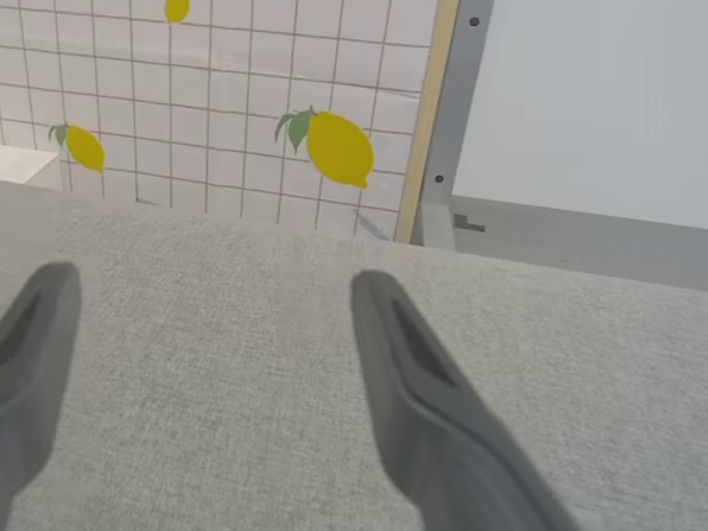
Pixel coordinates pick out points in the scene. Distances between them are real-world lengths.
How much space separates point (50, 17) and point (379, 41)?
391mm

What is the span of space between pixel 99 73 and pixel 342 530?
0.74m

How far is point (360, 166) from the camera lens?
0.83m

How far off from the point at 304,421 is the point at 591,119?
833 millimetres

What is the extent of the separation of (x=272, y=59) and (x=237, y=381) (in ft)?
1.99

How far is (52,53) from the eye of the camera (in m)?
0.79

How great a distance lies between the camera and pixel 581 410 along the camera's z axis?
0.26 metres

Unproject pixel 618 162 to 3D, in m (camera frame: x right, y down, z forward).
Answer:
(0.334, -0.137, 0.992)

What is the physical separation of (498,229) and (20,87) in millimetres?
692

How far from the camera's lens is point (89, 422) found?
0.21 meters

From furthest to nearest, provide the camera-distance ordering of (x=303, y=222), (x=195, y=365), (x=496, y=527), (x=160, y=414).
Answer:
(x=303, y=222) → (x=195, y=365) → (x=160, y=414) → (x=496, y=527)

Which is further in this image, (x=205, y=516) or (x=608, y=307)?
(x=608, y=307)

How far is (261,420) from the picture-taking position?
0.733 feet

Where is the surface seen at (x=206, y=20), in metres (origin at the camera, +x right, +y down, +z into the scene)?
(-0.162, -0.279, 0.757)

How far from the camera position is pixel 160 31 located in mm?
768

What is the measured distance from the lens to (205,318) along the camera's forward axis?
265 mm

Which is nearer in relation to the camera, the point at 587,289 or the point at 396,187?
the point at 587,289

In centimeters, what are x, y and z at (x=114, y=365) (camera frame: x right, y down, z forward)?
(-8.2, 3.5, 23.2)

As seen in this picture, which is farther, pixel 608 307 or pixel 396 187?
pixel 396 187

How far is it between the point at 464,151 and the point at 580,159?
145 mm

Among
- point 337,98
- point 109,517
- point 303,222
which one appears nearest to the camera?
point 109,517

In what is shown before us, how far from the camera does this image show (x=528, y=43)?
917mm

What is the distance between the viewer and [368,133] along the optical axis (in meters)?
0.81
